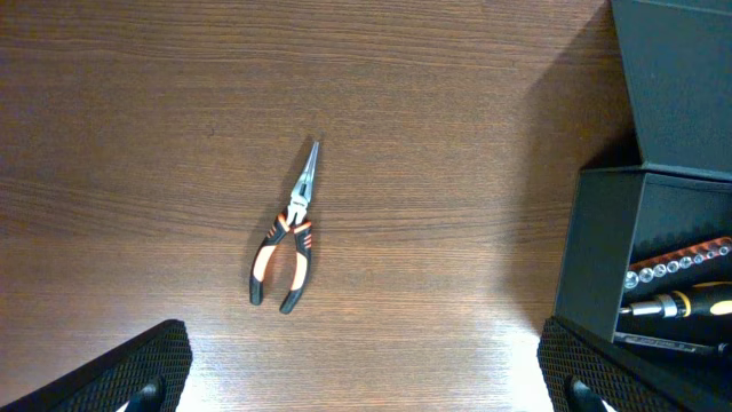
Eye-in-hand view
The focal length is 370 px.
(1) As seen in the frame, on which horizontal side of the yellow-and-black screwdriver located at x=705, y=301 are the fingertips?
Options: right | left
Solution: left
(2) Up or down in the image: which way must the lid located at x=675, y=33 move to reach the yellow-and-black screwdriver located at x=705, y=301?
Options: down | up
Solution: down
(3) Is a rightward move of the lid located at x=675, y=33 required to bring it in line with the stationary gripper?
Options: Yes | No
Solution: No
